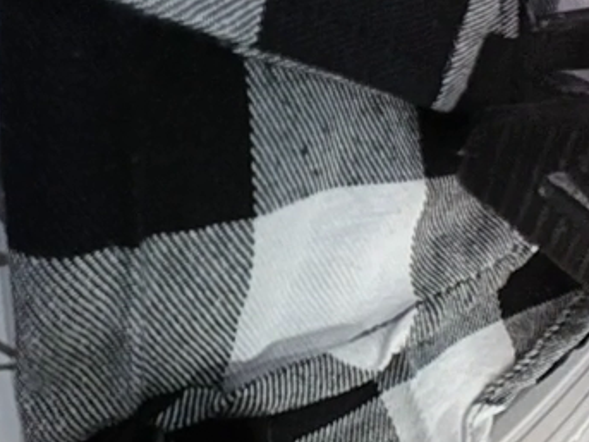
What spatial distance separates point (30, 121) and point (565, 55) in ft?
0.34

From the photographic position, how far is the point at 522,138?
0.09 m

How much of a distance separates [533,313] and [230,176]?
90 mm

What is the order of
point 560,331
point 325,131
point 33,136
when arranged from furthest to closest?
1. point 560,331
2. point 325,131
3. point 33,136

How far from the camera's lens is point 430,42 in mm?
90

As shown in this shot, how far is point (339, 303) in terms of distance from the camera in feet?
0.33

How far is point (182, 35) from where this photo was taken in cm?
6.6

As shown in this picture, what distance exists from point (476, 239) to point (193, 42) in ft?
0.25

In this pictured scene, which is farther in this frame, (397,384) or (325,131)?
(397,384)

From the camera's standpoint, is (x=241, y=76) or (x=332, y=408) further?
(x=332, y=408)

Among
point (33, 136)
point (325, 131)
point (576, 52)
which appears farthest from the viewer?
point (576, 52)

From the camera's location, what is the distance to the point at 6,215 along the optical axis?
0.07 m

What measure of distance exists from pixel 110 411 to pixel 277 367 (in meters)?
0.03

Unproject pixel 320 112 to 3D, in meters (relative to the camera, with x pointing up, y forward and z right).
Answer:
(0.016, 0.085, 0.004)

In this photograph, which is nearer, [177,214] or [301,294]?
[177,214]

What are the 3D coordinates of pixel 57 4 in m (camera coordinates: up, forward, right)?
(0.024, 0.058, -0.026)

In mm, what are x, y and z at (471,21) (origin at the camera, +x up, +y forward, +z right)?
(34, 95, 32)

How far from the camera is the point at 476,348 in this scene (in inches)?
5.02

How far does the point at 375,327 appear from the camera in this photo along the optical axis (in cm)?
10.8

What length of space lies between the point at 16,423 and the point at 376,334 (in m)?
0.07

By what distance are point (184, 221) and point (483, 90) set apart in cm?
6.4

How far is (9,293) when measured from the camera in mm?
72

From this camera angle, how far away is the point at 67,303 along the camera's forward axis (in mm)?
70
